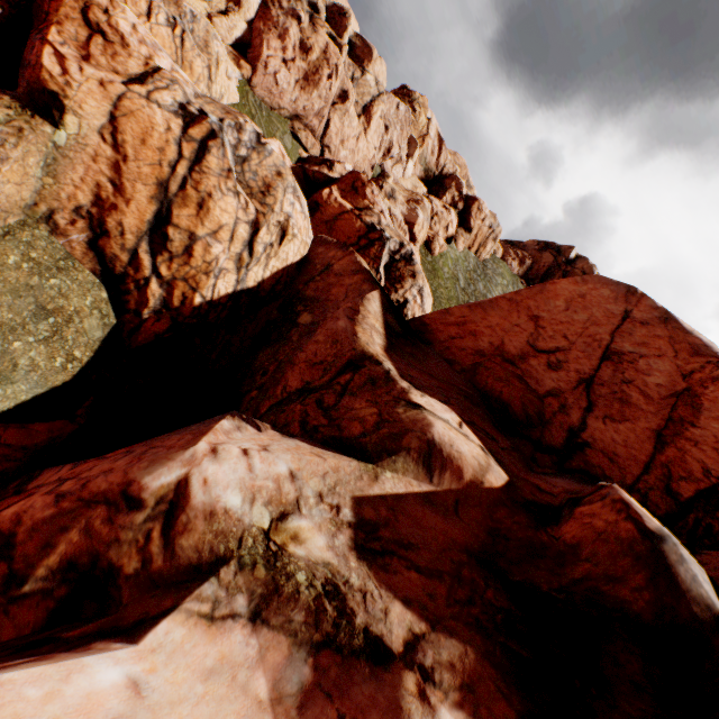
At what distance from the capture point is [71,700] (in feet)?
11.8

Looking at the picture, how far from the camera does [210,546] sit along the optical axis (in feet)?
19.7

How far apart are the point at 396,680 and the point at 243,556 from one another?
3.00 meters

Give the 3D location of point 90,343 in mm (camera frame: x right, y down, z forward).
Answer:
(-8917, -540, 11914)

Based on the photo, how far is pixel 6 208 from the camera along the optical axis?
10594mm

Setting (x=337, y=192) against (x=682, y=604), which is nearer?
(x=682, y=604)

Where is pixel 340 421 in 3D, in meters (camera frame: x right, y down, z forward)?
(-0.55, 1.84, 10.60)

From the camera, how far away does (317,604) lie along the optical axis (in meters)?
5.87

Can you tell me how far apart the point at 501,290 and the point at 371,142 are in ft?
104

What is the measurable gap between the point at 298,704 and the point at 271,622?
1.06 metres

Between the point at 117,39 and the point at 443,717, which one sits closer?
the point at 443,717

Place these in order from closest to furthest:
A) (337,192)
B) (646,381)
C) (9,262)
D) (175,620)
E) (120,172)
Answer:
1. (175,620)
2. (9,262)
3. (120,172)
4. (646,381)
5. (337,192)

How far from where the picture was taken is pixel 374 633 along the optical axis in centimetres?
586

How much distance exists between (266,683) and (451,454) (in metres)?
6.39

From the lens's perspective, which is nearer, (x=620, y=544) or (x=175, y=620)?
(x=175, y=620)

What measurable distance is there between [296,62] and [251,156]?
1372cm

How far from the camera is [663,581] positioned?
7258 mm

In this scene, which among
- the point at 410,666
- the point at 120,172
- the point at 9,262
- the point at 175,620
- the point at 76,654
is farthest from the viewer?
the point at 120,172

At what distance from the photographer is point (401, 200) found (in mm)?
37625

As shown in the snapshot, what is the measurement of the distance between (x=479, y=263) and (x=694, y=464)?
1688 inches

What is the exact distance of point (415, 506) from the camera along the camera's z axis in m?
8.81

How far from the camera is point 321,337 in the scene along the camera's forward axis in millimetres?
14031

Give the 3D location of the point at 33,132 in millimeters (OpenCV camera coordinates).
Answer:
(-9631, -6714, 10609)
